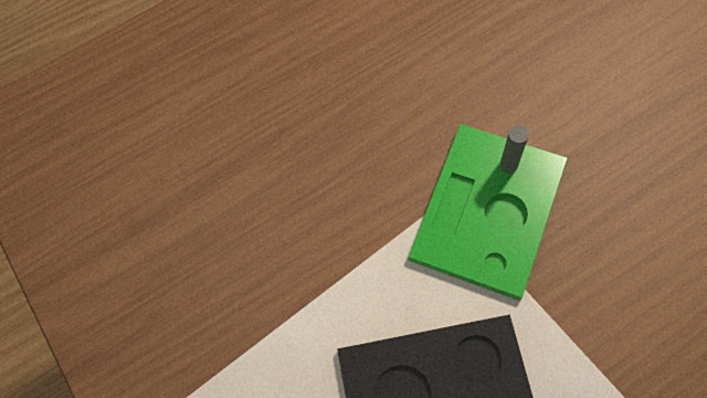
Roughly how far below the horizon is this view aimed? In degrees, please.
67°
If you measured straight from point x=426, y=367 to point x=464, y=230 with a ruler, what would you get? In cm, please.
11 cm
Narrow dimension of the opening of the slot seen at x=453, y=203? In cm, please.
2 cm
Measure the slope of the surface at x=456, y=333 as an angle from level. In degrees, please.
1°
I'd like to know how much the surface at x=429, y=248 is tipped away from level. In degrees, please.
0°
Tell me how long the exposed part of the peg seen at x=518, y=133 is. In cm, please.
5 cm
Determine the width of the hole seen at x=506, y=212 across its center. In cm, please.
3 cm
